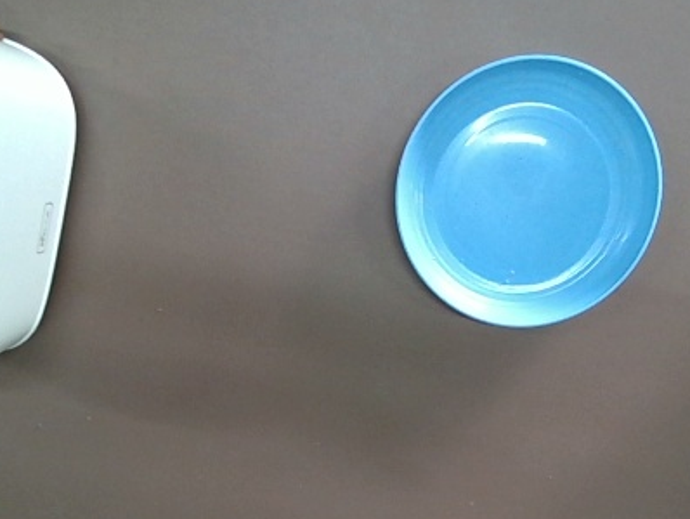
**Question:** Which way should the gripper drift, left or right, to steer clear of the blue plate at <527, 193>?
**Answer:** left

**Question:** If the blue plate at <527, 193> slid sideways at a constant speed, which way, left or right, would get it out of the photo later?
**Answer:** left

